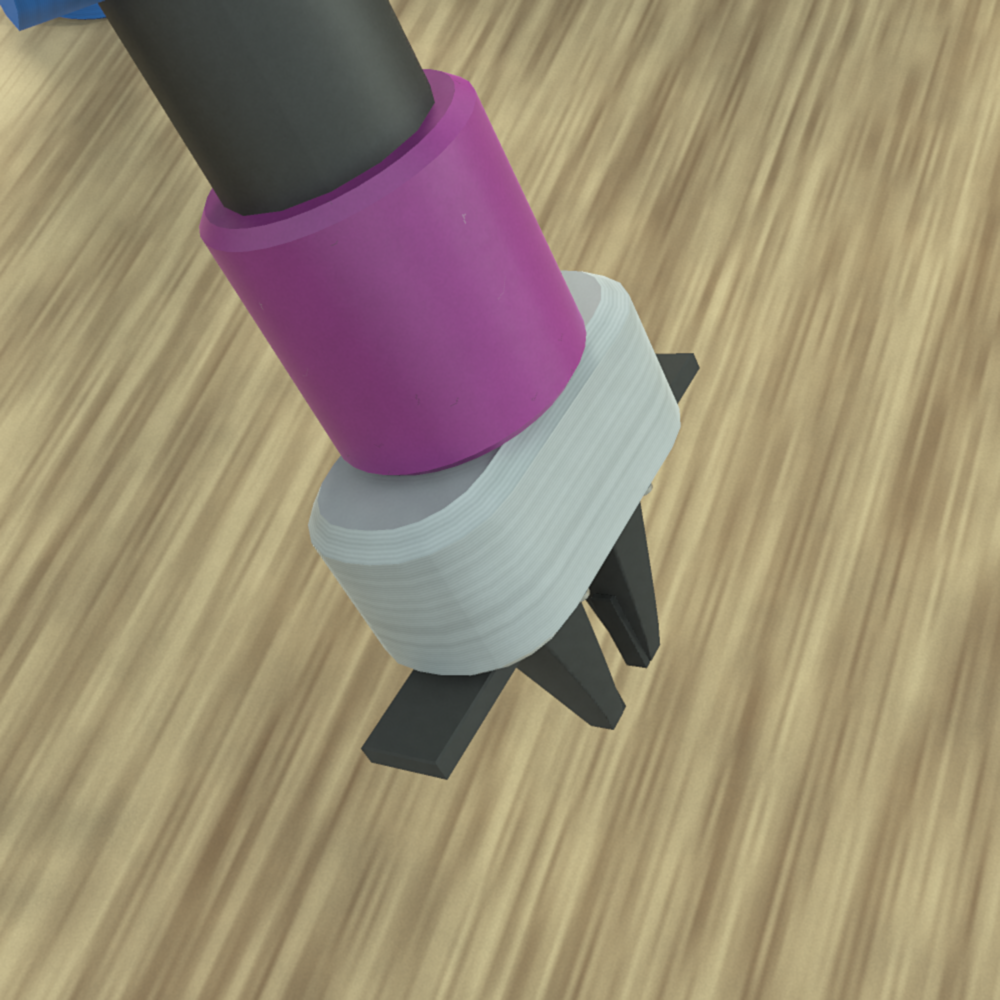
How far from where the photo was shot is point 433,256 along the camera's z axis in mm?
252

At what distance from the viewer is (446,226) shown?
0.825 feet

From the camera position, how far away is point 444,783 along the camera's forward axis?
43.1cm

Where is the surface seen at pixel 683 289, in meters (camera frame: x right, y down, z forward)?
(0.070, -0.081, 0.525)

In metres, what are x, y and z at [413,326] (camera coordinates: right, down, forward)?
(-0.016, -0.033, 0.257)

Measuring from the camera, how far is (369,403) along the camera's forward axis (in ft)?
0.883

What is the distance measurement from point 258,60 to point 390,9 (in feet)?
0.105

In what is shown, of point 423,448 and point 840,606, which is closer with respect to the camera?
point 423,448

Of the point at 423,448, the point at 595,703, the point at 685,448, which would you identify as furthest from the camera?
the point at 685,448

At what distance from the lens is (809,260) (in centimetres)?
53.3

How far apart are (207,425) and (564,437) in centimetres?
24.0

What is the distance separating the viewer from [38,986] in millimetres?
401

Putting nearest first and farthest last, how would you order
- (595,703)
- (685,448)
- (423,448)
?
(423,448), (595,703), (685,448)

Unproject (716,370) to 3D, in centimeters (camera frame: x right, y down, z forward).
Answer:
(8.0, -4.8, 50.7)

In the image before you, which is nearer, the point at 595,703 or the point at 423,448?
the point at 423,448

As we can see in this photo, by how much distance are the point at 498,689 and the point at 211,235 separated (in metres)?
0.113

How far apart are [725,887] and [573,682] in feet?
0.412

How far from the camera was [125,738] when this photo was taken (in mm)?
438

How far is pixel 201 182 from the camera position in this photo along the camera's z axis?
0.550m

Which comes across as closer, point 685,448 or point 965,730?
point 965,730

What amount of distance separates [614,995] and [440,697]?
0.498 feet

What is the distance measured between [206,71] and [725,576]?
282 mm

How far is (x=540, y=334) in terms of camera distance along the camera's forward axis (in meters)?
0.273
